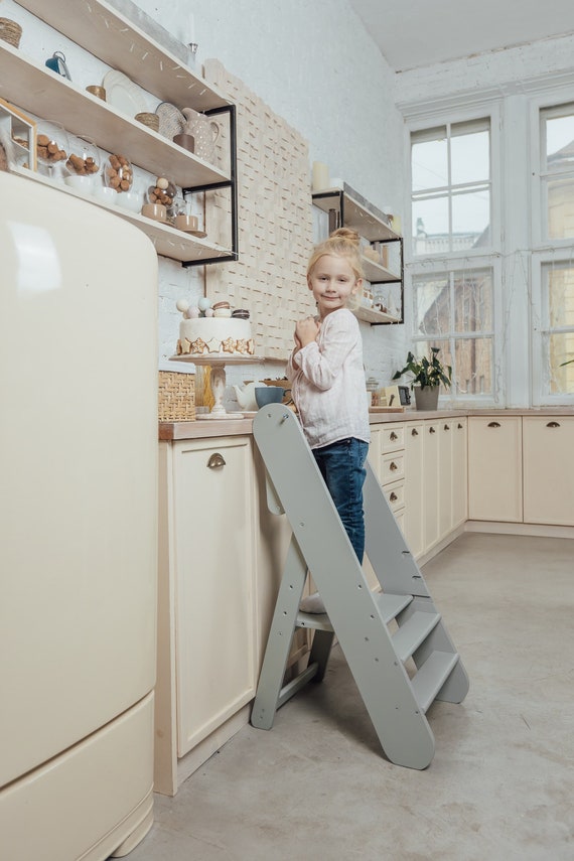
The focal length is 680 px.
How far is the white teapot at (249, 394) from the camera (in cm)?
241.2
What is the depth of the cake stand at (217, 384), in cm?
198.6
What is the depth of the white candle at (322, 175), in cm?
362.9
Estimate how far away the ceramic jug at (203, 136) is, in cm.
248.8
